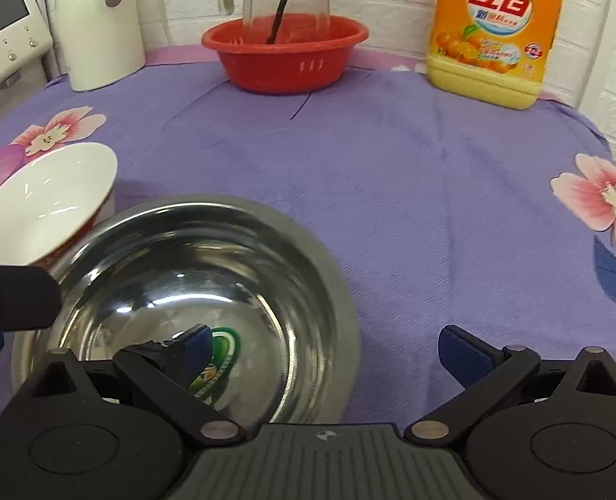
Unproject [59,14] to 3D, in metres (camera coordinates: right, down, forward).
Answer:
(-0.365, -0.331, 0.334)

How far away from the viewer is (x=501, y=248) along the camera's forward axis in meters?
0.200

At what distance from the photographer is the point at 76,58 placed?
0.382 metres

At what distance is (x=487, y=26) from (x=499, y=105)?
96mm

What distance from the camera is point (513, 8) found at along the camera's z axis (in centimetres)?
25.8

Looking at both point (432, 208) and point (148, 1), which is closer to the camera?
point (432, 208)

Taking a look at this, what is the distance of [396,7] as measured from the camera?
1.265 ft

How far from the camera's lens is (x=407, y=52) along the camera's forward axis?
1.401ft

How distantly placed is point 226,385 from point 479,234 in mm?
171

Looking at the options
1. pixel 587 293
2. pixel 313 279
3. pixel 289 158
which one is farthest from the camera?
pixel 289 158

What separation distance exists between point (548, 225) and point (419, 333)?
0.136 meters

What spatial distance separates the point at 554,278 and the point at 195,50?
537 millimetres

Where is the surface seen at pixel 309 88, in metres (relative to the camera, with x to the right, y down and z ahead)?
(0.000, -0.167, 0.347)

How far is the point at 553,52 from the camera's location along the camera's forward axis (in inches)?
14.12

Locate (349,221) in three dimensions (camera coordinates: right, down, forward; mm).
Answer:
(25, -18, 219)

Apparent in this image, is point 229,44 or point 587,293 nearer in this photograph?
point 587,293

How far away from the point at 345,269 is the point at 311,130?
15.3cm

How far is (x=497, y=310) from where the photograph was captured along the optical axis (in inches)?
6.73

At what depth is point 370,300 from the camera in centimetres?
18.0

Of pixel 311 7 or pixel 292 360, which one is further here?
pixel 311 7

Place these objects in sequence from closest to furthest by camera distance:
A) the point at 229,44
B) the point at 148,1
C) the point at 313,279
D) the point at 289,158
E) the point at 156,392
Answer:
the point at 156,392 → the point at 313,279 → the point at 289,158 → the point at 229,44 → the point at 148,1

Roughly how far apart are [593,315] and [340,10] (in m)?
0.457

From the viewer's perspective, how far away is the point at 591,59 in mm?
339
